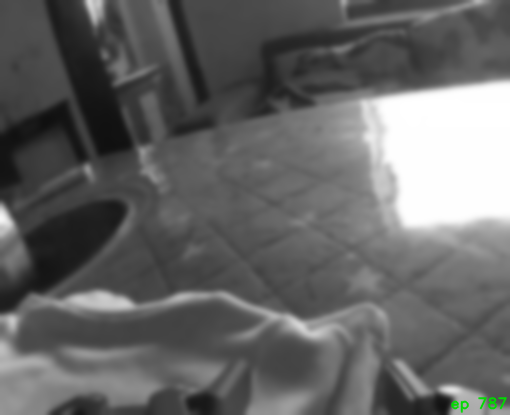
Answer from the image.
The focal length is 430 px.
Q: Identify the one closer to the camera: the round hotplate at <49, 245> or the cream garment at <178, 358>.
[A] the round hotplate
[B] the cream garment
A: [B]
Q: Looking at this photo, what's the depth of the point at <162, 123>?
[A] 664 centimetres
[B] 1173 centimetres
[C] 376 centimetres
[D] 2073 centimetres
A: [C]
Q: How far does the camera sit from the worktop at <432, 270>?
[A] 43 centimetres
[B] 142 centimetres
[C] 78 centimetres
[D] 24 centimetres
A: [D]
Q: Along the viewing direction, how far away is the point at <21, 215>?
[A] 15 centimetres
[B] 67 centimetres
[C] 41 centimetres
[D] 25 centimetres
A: [B]
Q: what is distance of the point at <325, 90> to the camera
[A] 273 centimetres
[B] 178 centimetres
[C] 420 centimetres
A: [B]
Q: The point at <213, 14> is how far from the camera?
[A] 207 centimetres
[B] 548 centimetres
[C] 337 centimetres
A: [A]
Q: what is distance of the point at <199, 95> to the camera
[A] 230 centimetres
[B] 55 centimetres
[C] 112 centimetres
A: [A]
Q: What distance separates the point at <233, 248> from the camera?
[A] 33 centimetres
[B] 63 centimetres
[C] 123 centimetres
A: [A]
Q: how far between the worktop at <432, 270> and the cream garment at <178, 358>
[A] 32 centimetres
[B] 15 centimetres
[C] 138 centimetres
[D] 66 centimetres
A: [B]
